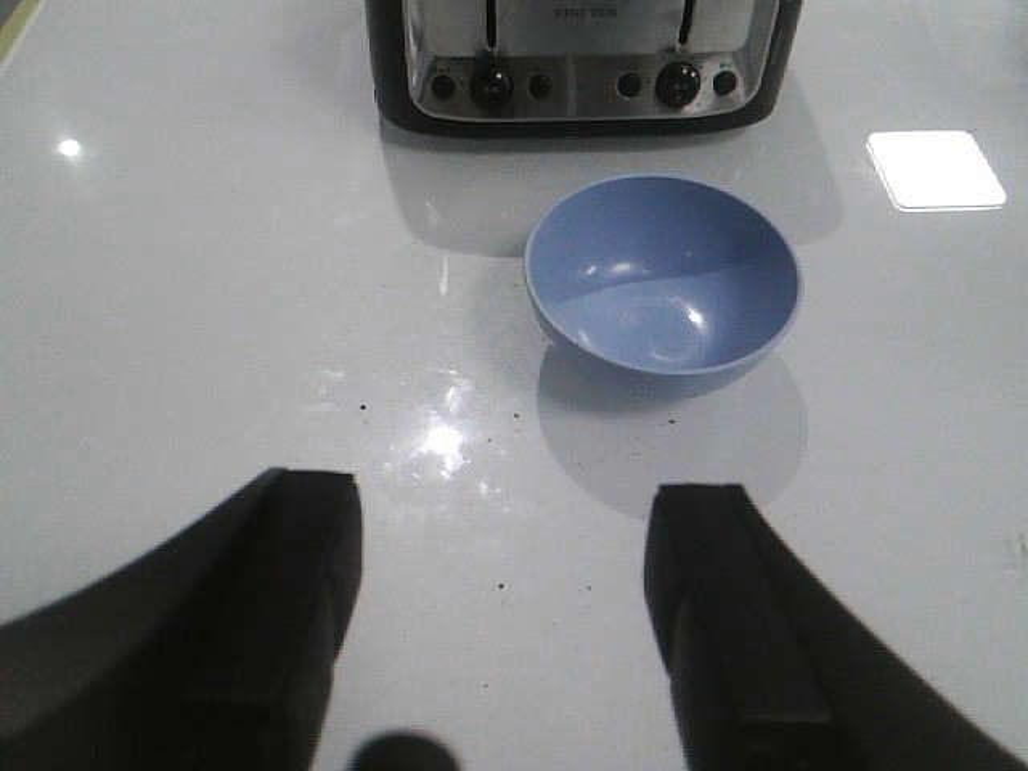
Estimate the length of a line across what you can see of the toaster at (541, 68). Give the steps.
True size ≈ 25.6 cm
Endpoints: (373, 68), (784, 68)
Size in the image = 784 − 373 = 411 px
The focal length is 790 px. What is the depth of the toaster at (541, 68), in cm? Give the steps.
Distance = focal length × true size / size in the image = 790 × 25.6 / 411 = 49.2 cm
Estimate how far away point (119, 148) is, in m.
0.530
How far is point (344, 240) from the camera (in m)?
0.477
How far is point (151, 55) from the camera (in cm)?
59.8
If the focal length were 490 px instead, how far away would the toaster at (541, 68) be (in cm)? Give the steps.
Distance = focal length × true size / size in the image = 490 × 25.6 / 411 = 30.5 cm
